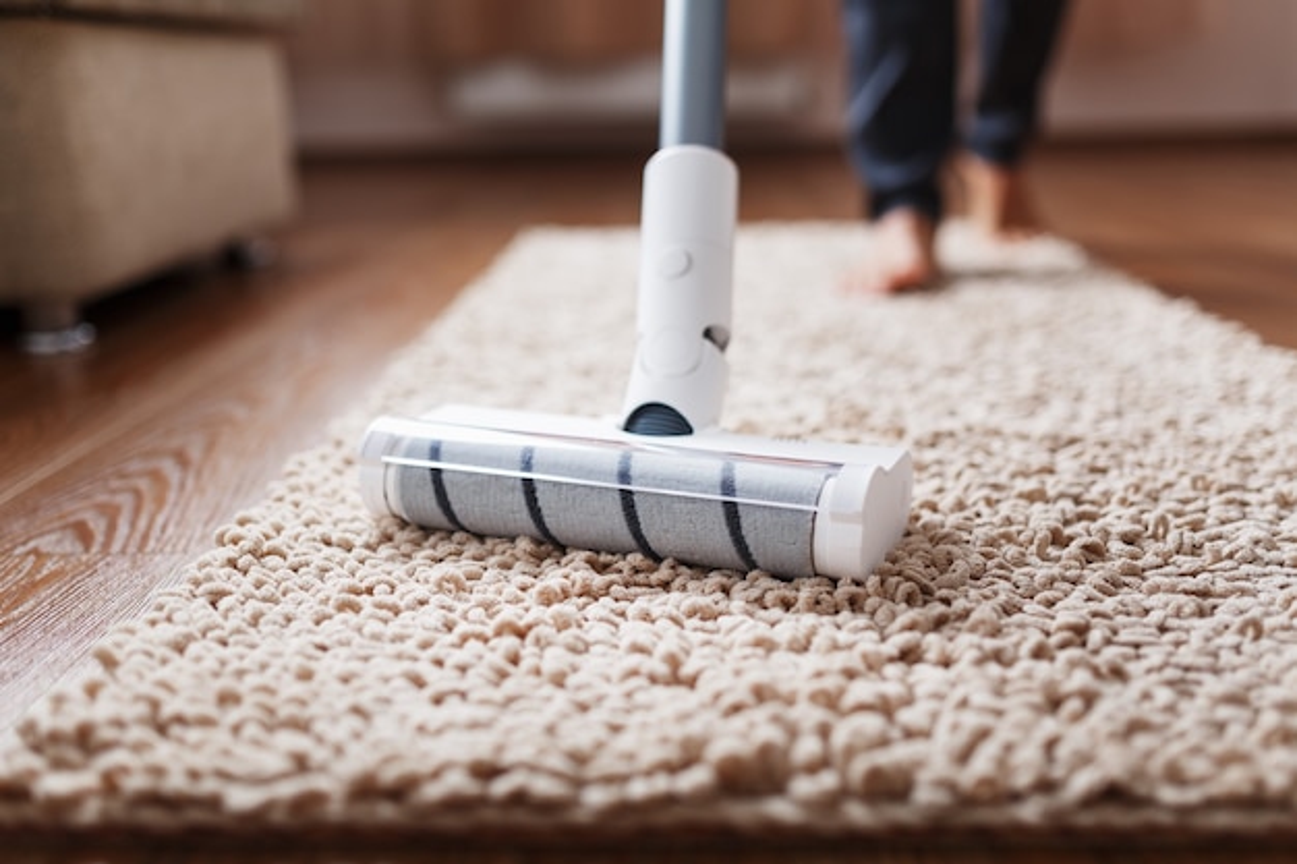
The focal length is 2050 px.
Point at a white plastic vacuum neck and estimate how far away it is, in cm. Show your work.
Pixel: (684, 284)
Edges: (690, 427), (693, 146)
Apparent span = sqrt((693 - 690)^2 + (427 - 146)^2) = 281 px
Physical span ≈ 13.1 cm
Depth = focal length * physical span / apparent span = 2050 * 13.1 / 281 = 95.6 cm
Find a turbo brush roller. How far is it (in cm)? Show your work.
Pixel: (643, 490)
Edges: (361, 461), (904, 519)
Apparent span = sqrt((904 - 361)^2 + (519 - 461)^2) = 546 px
Physical span ≈ 23.9 cm
Depth = focal length * physical span / apparent span = 2050 * 23.9 / 546 = 89.7 cm
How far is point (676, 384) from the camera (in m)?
0.935
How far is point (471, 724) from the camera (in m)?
0.774
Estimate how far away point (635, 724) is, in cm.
77.2
